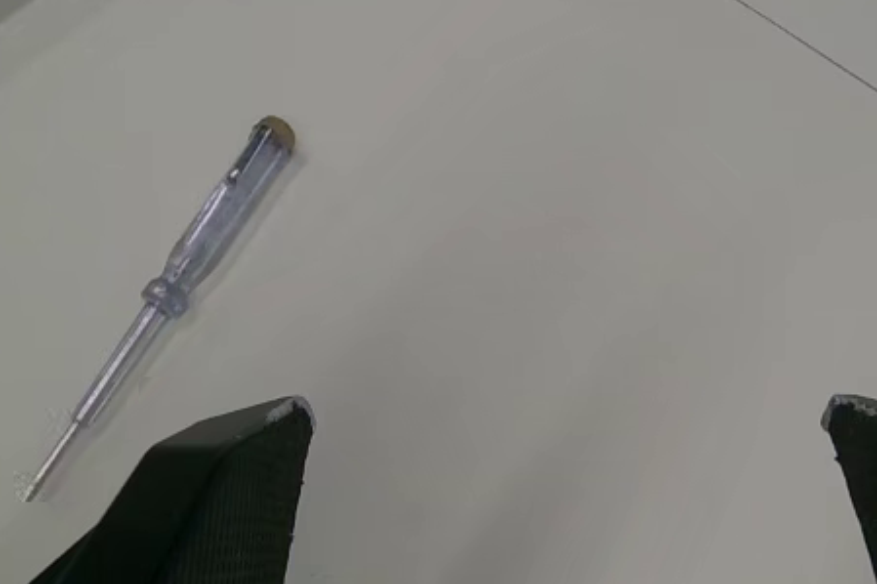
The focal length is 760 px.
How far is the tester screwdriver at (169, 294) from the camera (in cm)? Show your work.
Real span ~ 12.9 cm
Opposite edges: (31, 498), (286, 123)
Span in pixels = sqrt((286 - 31)**2 + (498 - 123)**2) = 453 px
Distance = focal length * real span / span in pixels = 760 * 12.9 / 453 = 21.6 cm
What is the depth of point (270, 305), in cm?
22.9
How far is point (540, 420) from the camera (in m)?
0.229
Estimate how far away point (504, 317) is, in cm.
23.9
